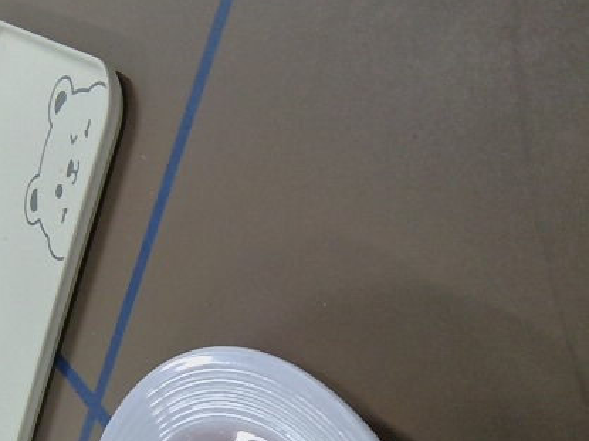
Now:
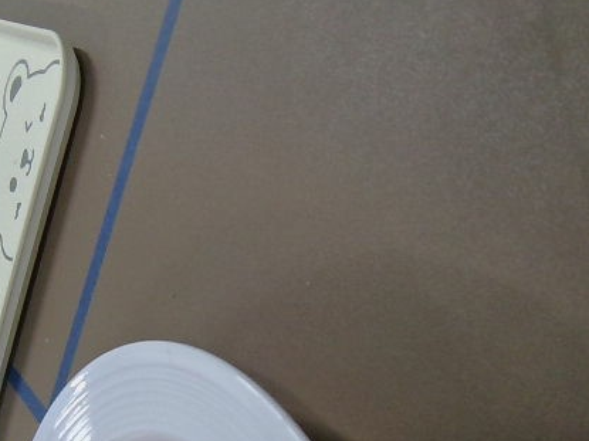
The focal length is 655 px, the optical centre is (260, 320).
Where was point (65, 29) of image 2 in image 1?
[108, 52]
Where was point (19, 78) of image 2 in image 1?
[63, 93]
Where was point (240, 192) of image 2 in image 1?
[268, 221]
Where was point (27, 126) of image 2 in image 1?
[72, 139]
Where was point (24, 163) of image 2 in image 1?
[70, 173]
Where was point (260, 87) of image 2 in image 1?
[286, 133]
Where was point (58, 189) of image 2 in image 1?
[103, 199]
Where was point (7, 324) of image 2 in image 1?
[57, 317]
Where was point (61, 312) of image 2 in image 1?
[106, 309]
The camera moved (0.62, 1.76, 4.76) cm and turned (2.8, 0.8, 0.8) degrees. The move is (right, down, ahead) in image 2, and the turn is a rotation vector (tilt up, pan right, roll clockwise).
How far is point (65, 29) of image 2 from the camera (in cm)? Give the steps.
Same point in image 1: (108, 52)
Lens distortion: small
Corrected for the turn = (108, 52) rotated by (-2.8, -0.8, -0.8) degrees = (98, 90)
Disparity in y = 90 - 29 = 61 px
Pixels from centre = 90 - 320 = -230 px
Depth = (focal length × move down - pixels from centre × move ahead) / disparity = (655 × 1.76 - (-230) × 4.76) / 61 = (1152.8 - (-1094.8)) / 61 = 2247.6 / 61 = 36.8 cm
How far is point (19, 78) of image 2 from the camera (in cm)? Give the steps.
Same point in image 1: (63, 93)
Lens distortion: small
Corrected for the turn = (63, 93) rotated by (-2.8, -0.8, -0.8) degrees = (53, 130)
Disparity in y = 130 - 78 = 52 px
Pixels from centre = 130 - 320 = -190 px
Depth = (focal length × move down - pixels from centre × move ahead) / disparity = (655 × 1.76 - (-190) × 4.76) / 52 = (1152.8 - (-904.4)) / 52 = 2057.2 / 52 = 39.6 cm
